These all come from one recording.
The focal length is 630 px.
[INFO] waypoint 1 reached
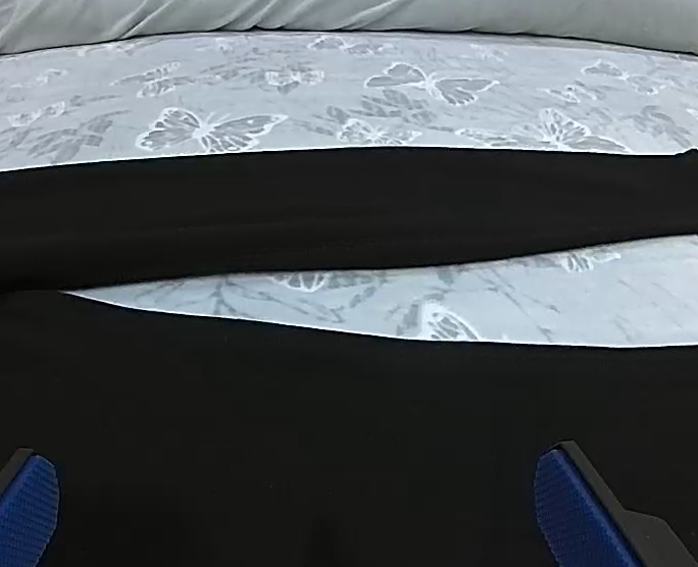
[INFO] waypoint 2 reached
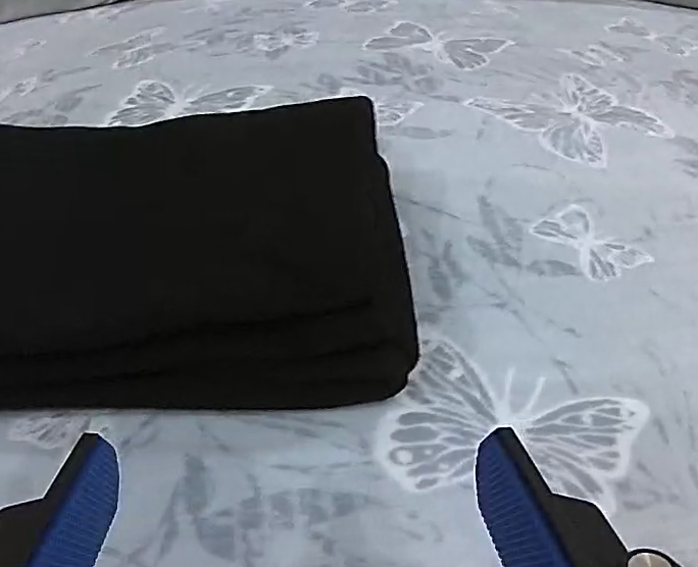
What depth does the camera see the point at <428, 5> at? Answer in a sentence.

From where the picture was taken, the point at <428, 5> is about 72.9 cm away.

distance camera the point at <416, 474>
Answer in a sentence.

From the lens, the point at <416, 474> is about 23.6 cm away.

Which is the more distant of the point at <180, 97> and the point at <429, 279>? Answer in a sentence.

Of the point at <180, 97> and the point at <429, 279>, the camera is farther from the point at <180, 97>.

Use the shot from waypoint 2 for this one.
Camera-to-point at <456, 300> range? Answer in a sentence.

Measured from the camera, the point at <456, 300> is 31.1 cm away.

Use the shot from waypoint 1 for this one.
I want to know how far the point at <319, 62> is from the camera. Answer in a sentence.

Seen from the camera, the point at <319, 62> lies at a depth of 75.1 cm.

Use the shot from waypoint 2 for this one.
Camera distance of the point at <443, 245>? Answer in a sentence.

From where the picture was taken, the point at <443, 245> is about 34.6 cm away.

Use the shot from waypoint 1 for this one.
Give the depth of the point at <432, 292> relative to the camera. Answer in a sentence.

From the look of it, the point at <432, 292> is 37.3 cm from the camera.

